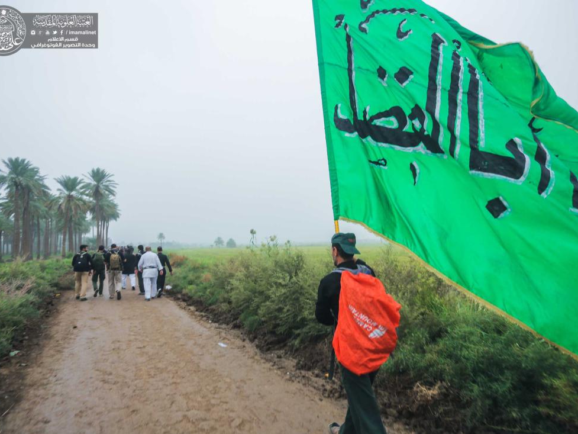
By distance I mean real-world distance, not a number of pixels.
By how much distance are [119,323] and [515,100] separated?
27.8ft

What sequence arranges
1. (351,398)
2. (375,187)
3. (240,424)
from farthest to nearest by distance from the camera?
1. (240,424)
2. (375,187)
3. (351,398)

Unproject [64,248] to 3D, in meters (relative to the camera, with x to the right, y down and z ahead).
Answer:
(-29.59, 4.16, 44.01)

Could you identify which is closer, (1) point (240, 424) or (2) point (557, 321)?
(2) point (557, 321)

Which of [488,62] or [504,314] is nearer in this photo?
[504,314]

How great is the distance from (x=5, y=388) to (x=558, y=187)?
20.9 ft

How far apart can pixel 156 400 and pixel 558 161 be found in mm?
4750

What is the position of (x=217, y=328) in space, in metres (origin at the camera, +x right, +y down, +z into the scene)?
(-1.64, 2.59, 7.60)

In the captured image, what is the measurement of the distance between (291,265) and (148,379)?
360 cm

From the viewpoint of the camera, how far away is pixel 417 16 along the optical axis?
309 cm

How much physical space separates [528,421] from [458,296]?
244 cm

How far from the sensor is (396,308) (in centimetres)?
228

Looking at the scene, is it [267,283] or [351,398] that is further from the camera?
[267,283]

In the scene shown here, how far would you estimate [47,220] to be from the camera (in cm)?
5534

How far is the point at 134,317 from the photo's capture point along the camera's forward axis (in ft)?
27.7

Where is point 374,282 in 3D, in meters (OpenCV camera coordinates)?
(0.62, 0.47, 2.35)

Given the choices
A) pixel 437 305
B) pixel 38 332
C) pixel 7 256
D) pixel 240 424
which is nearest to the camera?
pixel 240 424

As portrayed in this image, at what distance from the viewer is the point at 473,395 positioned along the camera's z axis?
3220mm

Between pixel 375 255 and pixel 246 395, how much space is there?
3.78 m

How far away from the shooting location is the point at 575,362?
9.69 feet

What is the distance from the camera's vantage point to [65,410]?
3.76 m

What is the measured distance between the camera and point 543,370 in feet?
10.0

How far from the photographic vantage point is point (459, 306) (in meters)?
4.81
